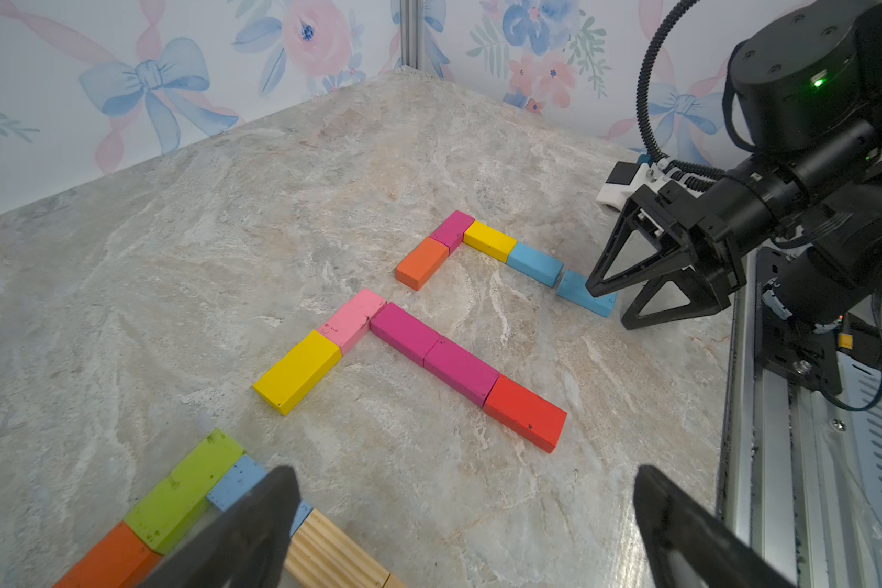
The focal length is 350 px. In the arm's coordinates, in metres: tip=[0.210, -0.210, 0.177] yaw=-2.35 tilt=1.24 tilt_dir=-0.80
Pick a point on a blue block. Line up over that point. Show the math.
Blue block: at (573, 292)
Going straight down, the gripper lands at: (444, 572)
Error right in the image ≈ 0.126 m
Error up in the image ≈ 0.218 m
Image right, in the arm's axes = (cos(yaw), sin(yaw)) = (cos(-2.35), sin(-2.35)) = (-0.703, -0.711)
Image up, in the arm's axes = (-sin(yaw), cos(yaw)) = (0.711, -0.703)
Move = error right × image right + error up × image up = 0.126 × (-0.703, -0.711) + 0.218 × (0.711, -0.703) = (0.066, -0.243) m
New position = tip + move = (0.210, -0.210) + (0.066, -0.243) = (0.276, -0.453) m
Distance to move = √(0.066² + (-0.243)²) = 0.252 m
Lined up already (within 0.02 m)? 0.252 ≥ 0.02, so no
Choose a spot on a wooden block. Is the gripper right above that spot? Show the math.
Wooden block: at (301, 368)
Going straight down, the gripper lands at: (444, 572)
Error right in the image ≈ -0.119 m
Error up in the image ≈ 0.117 m
Image right, in the arm's axes = (cos(yaw), sin(yaw)) = (cos(-2.35), sin(-2.35)) = (-0.703, -0.711)
Image up, in the arm's axes = (-sin(yaw), cos(yaw)) = (0.711, -0.703)
Move = error right × image right + error up × image up = -0.119 × (-0.703, -0.711) + 0.117 × (0.711, -0.703) = (0.167, 0.002) m
New position = tip + move = (0.210, -0.210) + (0.167, 0.002) = (0.377, -0.208) m
Distance to move = √(0.167² + 0.002²) = 0.167 m
Lined up (within 0.02 m)? 0.167 ≥ 0.02, so no
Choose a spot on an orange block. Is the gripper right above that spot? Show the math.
Orange block: at (116, 565)
Going straight down, the gripper lands at: (444, 572)
Error right in the image ≈ -0.182 m
Error up in the image ≈ -0.001 m
Image right, in the arm's axes = (cos(yaw), sin(yaw)) = (cos(-2.35), sin(-2.35)) = (-0.703, -0.711)
Image up, in the arm's axes = (-sin(yaw), cos(yaw)) = (0.711, -0.703)
Move = error right × image right + error up × image up = -0.182 × (-0.703, -0.711) + (-0.001) × (0.711, -0.703) = (0.127, 0.130) m
New position = tip + move = (0.210, -0.210) + (0.127, 0.130) = (0.337, -0.080) m
Distance to move = √(0.127² + 0.130²) = 0.182 m
Lined up (within 0.02 m)? 0.182 ≥ 0.02, so no
